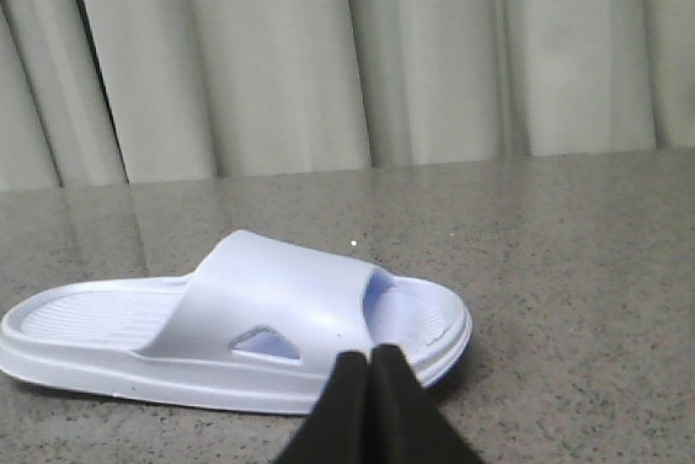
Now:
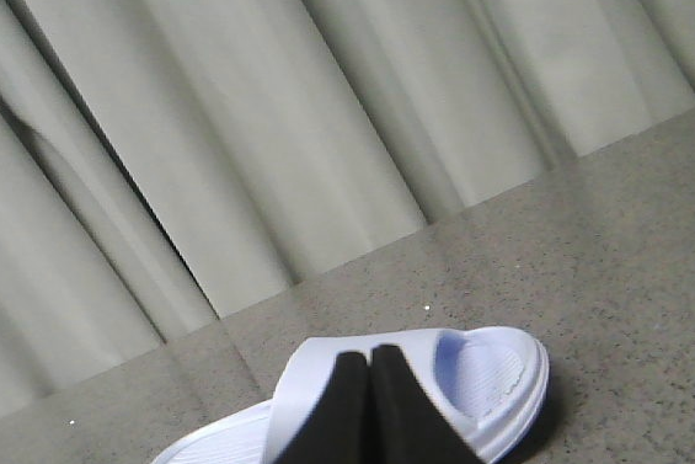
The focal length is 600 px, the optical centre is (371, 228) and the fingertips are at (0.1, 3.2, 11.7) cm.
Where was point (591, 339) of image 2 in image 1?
[507, 321]
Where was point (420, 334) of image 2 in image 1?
[355, 265]
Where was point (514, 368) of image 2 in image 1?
[436, 324]
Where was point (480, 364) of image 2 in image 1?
[401, 311]
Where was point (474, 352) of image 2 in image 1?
[398, 298]
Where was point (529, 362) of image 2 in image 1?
[454, 324]
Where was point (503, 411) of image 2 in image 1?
[419, 359]
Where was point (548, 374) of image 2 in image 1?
[467, 340]
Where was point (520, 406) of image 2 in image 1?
[435, 360]
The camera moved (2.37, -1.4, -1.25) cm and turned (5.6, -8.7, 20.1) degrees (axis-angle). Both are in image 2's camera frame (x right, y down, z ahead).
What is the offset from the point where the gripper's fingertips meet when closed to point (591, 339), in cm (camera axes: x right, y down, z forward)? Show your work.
Match in image 1: (507, 321)
Lens distortion: small
With the camera's turn undone = (507, 321) rotated by (-5.6, 8.7, -20.1) degrees = (645, 314)
Disparity in x = 645 - 591 = 54 px
Pixels from centre = 645 - 371 = 274 px
Depth = (focal length * move right - pixels from centre * move ahead) / disparity = (600 * 2.37 - 274 * (-1.25)) / 54 = (1422 - (-342.5)) / 54 = 1764.5 / 54 = 32.7 cm
Right of the camera ≈ 11.8 cm
Down from the camera ≈ 5.9 cm
Offset = (right, down, depth) - fingertips = (11.8, 5.9, 32.7) - (0.1, 3.2, 11.7) = (11.7, 2.7, 21.0) cm
Would the fingertips close on that exact spot? no
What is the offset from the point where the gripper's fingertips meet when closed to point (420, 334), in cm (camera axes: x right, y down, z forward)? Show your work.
Match in image 1: (355, 265)
Lens distortion: small
With the camera's turn undone = (355, 265) rotated by (-5.6, 8.7, -20.1) degrees = (469, 311)
Disparity in x = 469 - 420 = 49 px
Pixels from centre = 469 - 371 = 98 px
Depth = (focal length * move right - pixels from centre * move ahead) / disparity = (600 * 2.37 - 98 * (-1.25)) / 49 = (1422 - (-122.5)) / 49 = 1544.5 / 49 = 31.5 cm
Right of the camera = (x - centre x) * depth / focal length = (420 - 371) * 31.5 / 600 = 2.6 cm
Down from the camera = (y - centre y) * depth / focal length = (334 - 228) * 31.5 / 600 = 5.6 cm
Offset = (right, down, depth) - fingertips = (2.6, 5.6, 31.5) - (0.1, 3.2, 11.7) = (2.5, 2.4, 19.8) cm
Would the fingertips close on that exact spot? no
